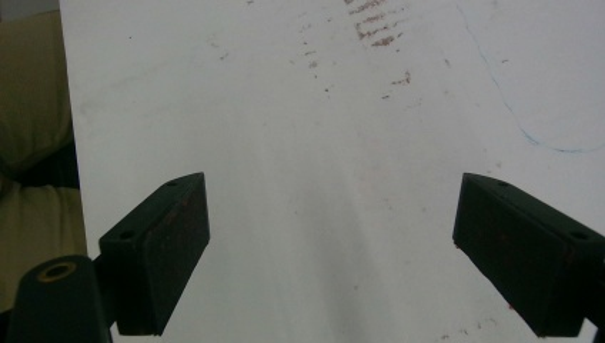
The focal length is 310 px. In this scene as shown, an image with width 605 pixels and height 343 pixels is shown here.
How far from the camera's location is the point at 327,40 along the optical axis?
230 mm

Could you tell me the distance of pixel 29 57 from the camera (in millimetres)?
361

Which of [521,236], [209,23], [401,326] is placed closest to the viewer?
[521,236]

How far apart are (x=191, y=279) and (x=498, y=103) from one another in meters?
0.234

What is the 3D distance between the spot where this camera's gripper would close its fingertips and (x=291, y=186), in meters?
0.096

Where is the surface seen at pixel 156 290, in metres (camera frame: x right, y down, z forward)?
(-0.032, 0.026, 0.068)

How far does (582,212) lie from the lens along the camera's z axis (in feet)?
0.621

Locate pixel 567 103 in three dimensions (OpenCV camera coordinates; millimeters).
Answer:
(177, -45, 206)

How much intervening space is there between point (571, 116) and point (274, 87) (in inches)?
7.88

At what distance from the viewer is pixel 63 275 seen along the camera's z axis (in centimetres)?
6.1

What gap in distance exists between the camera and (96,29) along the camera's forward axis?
0.249 meters

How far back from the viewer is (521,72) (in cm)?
21.3

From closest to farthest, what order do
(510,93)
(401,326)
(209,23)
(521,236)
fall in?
(521,236)
(401,326)
(510,93)
(209,23)

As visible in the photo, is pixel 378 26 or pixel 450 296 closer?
pixel 450 296

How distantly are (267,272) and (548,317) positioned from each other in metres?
0.152

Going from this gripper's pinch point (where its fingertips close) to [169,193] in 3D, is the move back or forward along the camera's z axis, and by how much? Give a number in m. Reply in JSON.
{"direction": "back", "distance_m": 0.029}

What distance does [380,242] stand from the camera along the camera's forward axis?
19.4cm

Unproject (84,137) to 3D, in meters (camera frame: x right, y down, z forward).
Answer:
(-0.160, -0.024, 0.227)

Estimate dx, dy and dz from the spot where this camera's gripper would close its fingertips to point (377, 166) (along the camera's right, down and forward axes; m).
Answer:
(0.041, -0.009, 0.093)

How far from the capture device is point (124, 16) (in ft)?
0.818

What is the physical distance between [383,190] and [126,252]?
164mm

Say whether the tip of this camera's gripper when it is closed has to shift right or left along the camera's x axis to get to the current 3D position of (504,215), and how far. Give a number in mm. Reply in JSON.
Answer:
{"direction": "right", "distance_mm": 43}

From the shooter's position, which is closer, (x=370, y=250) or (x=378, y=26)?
(x=370, y=250)

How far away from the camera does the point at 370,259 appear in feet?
0.631

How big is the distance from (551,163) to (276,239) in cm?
18.3

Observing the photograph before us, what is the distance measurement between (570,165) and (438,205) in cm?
8.8

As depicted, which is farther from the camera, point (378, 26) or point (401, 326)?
point (378, 26)
